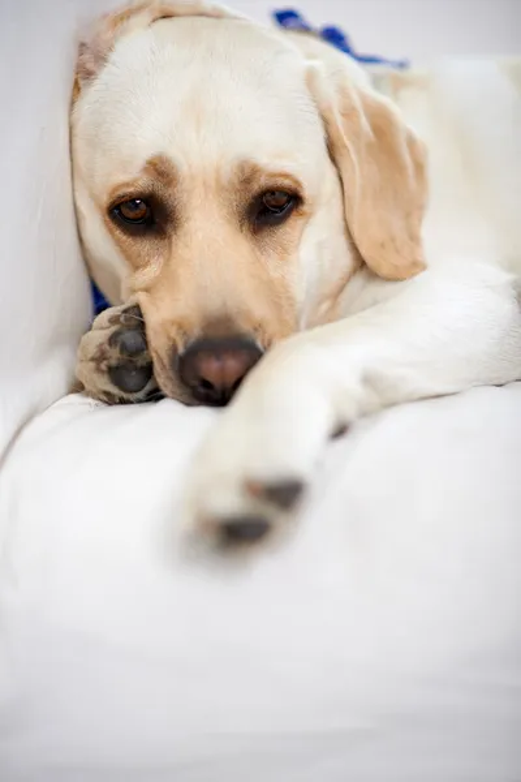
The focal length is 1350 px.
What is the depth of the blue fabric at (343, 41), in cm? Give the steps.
Opposite edges: (273, 10), (402, 69)
Real span ≈ 8.5 cm
Apparent span = √((402 − 273)² + (69 − 10)²) = 142 px
Depth = focal length × real span / apparent span = 1350 × 8.5 / 142 = 80.8 cm
